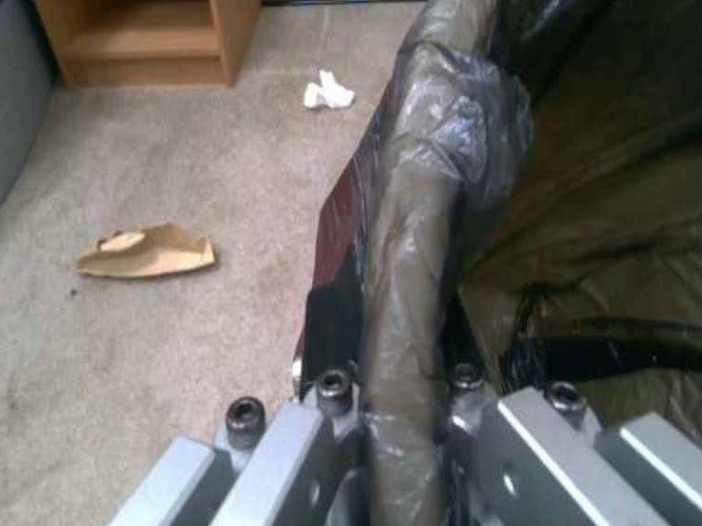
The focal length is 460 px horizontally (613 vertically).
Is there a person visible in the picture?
No, there is no person in view.
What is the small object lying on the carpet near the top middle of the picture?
It is a crumpled piece of white paper or tissue.
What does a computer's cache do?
A cache keeps frequently used data close at hand so the computer can get to it faster.
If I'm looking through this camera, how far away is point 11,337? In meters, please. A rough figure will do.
0.63 m.
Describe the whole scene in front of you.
My metal gripper is at the bottom of the view, up against the rim of a bin lined with a dark, see-through plastic bag. To the left is a beige carpet with a torn piece of brown paper or cardboard and a crumpled white scrap on it. A piece of wooden furniture stands at the top left.
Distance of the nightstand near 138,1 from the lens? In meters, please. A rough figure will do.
1.05 m.
